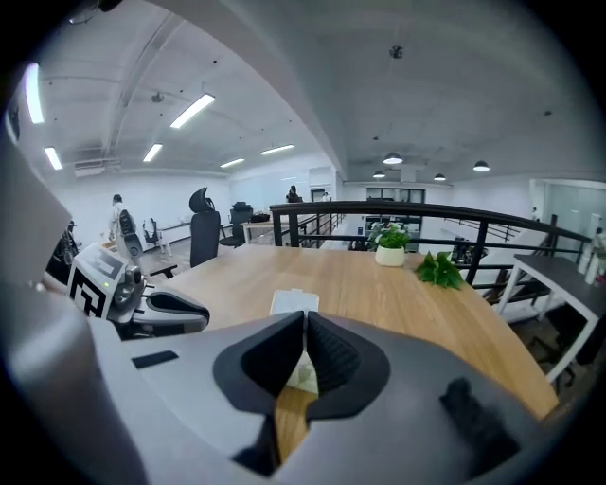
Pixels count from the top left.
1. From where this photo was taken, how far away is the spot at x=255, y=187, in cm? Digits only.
556.2
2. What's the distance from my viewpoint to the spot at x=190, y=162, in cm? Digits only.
429.8
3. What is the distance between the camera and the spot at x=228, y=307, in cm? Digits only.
37.0
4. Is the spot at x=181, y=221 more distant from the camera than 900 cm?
No.
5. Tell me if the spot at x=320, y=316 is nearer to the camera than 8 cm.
No.
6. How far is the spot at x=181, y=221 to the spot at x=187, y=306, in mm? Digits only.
6070
